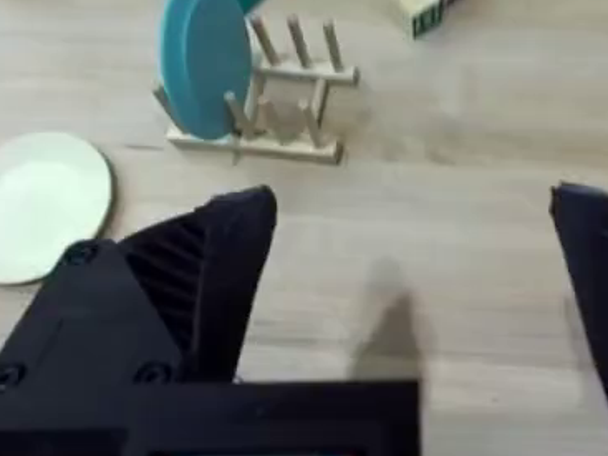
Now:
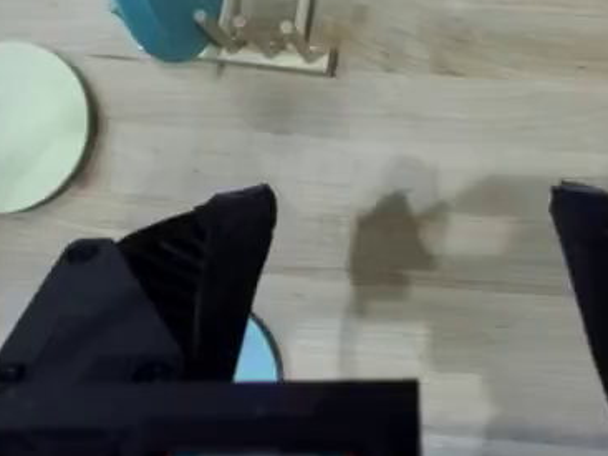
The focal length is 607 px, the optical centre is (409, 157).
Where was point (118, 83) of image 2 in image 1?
[143, 170]
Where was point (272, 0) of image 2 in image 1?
[288, 105]
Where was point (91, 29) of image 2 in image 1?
[126, 124]
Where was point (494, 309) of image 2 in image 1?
[490, 382]
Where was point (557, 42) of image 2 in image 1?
[538, 138]
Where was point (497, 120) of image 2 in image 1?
[488, 203]
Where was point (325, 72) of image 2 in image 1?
[332, 159]
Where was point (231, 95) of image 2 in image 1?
[245, 180]
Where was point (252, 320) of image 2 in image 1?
hidden
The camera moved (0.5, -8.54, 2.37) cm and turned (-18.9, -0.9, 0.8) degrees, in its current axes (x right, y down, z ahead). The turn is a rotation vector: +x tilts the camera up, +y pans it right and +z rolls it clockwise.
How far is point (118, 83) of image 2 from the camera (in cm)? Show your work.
Same point in image 1: (143, 170)
Lens distortion: small
Without the rotation = (143, 170) rotated by (18.9, 0.9, -0.8) degrees = (141, -32)
Shift in y = -32 - 83 = -115 px
Pixels from centre = -32 - 157 = -189 px
Depth = (focal length * move down - pixels from centre * move ahead) / shift = (607 * (-8.54) - (-189) * 2.37) / (-115) = (-5183.78 - (-447.93)) / (-115) = -4735.85 / (-115) = 41.2 cm
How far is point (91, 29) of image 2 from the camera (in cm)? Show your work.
Same point in image 1: (126, 124)
Lens distortion: small
Without the rotation = (126, 124) rotated by (18.9, 0.9, -0.8) degrees = (115, -83)
Shift in y = -83 - 29 = -112 px
Pixels from centre = -83 - 157 = -240 px
Depth = (focal length * move down - pixels from centre * move ahead) / shift = (607 * (-8.54) - (-240) * 2.37) / (-112) = (-5183.78 - (-568.8)) / (-112) = -4614.98 / (-112) = 41.2 cm
